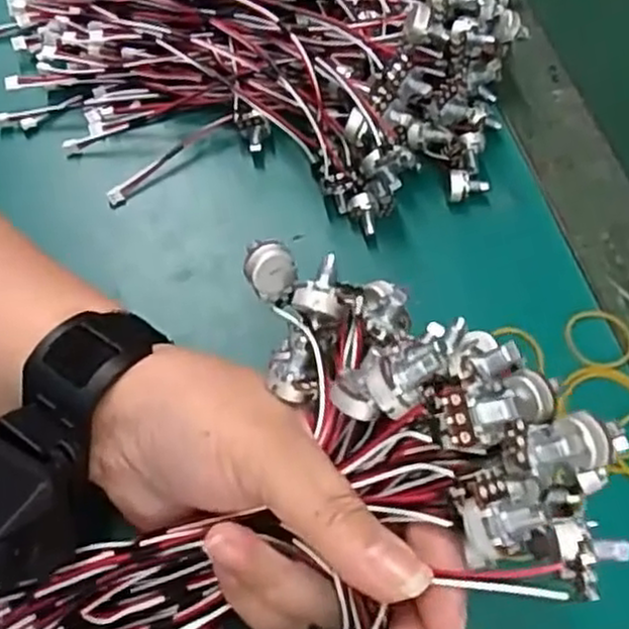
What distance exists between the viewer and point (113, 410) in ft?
0.821

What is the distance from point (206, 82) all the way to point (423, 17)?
0.119m

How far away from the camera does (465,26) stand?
337mm

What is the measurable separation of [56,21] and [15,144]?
0.069m

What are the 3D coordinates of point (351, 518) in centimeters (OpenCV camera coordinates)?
(1.0, 5.8, 22.0)

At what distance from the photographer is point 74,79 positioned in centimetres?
38.1

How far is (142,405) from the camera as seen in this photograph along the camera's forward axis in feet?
0.801

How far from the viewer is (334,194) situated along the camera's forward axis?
1.208 feet

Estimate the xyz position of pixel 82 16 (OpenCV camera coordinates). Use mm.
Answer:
(-121, -155, 373)

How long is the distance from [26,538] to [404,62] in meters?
0.248

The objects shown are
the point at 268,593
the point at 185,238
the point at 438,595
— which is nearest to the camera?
the point at 438,595

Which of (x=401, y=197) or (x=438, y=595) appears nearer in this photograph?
(x=438, y=595)

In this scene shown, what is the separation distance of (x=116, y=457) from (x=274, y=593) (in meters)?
0.067

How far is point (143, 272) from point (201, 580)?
0.159 m

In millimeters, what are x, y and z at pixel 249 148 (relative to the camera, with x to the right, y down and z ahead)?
(-34, -87, 385)

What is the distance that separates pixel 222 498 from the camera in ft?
0.761

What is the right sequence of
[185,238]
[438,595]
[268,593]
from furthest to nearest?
[185,238] → [268,593] → [438,595]

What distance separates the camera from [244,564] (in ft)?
0.766

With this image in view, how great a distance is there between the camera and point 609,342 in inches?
14.16

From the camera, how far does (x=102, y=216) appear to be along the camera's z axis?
14.76 inches

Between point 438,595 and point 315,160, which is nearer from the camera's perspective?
point 438,595

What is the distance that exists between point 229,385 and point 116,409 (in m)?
0.040
